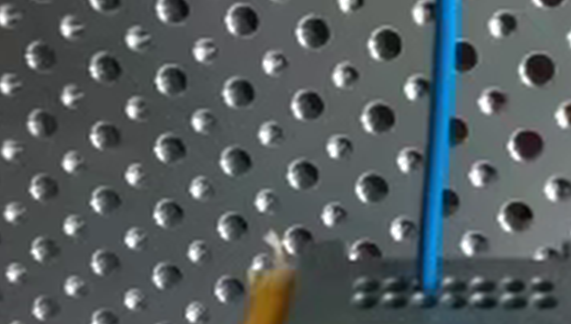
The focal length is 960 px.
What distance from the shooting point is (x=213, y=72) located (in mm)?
271

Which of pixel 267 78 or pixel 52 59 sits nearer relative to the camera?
pixel 267 78

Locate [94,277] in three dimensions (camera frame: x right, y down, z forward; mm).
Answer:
(-57, 35, 306)

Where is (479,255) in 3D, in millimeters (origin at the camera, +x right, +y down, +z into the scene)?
(52, 25, 258)

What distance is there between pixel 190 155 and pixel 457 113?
0.08 m

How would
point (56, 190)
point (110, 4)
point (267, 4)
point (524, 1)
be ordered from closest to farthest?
point (524, 1)
point (267, 4)
point (110, 4)
point (56, 190)

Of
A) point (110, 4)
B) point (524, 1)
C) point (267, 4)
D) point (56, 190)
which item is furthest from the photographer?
point (56, 190)

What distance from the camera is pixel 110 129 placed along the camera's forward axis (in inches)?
11.55

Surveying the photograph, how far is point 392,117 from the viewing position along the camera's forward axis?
0.853 ft

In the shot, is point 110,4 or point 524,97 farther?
point 110,4

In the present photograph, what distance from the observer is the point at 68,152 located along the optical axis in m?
0.30

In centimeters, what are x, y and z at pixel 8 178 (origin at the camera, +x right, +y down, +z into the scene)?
(-8.2, 0.5, 30.7)

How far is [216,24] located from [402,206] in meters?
0.07

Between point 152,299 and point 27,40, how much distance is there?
8.4cm

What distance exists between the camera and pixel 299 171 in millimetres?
273

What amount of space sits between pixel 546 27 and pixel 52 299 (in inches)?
6.92

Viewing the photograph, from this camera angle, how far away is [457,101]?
246mm

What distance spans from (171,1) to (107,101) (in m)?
0.04

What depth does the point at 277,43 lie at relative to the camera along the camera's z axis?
0.26 m

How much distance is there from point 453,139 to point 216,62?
0.07 meters

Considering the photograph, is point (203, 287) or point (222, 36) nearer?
point (222, 36)

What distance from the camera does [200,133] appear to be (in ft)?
0.91

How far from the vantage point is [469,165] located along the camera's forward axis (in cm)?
25.0
